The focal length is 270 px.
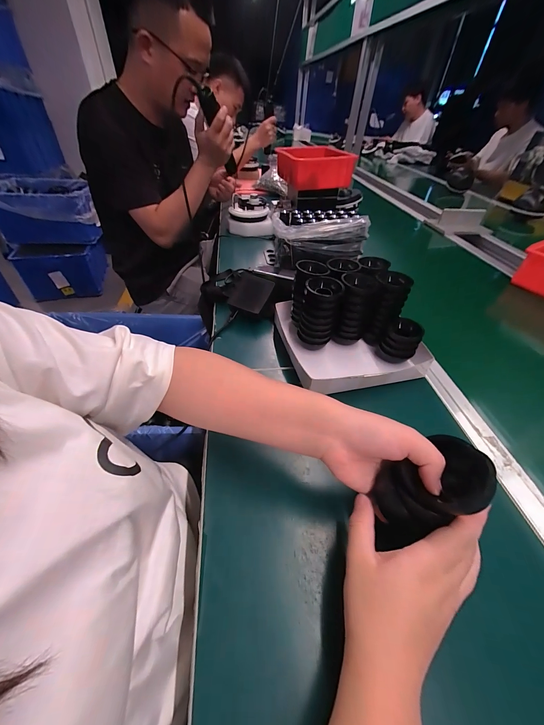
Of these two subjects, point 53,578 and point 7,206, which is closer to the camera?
point 53,578

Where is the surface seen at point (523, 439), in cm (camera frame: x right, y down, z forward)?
(71.2, 21.8, 77.2)

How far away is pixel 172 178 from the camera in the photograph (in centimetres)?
82.5

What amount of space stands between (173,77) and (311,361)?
79.0 centimetres

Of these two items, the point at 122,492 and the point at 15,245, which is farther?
the point at 15,245

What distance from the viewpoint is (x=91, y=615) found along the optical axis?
0.561 feet

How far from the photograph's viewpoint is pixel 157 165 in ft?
2.58

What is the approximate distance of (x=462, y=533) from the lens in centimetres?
20.5

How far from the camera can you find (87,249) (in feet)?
5.64

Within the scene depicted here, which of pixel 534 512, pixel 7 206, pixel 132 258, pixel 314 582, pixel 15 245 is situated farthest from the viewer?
pixel 15 245

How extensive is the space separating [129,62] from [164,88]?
11.1 cm

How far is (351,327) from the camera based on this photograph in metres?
0.46

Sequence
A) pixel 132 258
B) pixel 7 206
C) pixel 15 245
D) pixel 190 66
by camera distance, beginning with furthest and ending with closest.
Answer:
1. pixel 15 245
2. pixel 7 206
3. pixel 132 258
4. pixel 190 66

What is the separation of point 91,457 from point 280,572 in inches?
7.88

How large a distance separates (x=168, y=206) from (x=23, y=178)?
1837 millimetres

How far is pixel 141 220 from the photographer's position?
752mm

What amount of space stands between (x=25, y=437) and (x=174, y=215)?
0.72m

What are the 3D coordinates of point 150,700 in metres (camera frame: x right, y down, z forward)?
(-0.103, 0.289, 0.233)

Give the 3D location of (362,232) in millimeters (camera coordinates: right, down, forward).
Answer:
(200, -287, 602)

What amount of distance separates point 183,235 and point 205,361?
87.1cm

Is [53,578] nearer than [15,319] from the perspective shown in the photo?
Yes

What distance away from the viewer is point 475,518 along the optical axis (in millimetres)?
209

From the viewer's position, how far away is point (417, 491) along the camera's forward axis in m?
0.23
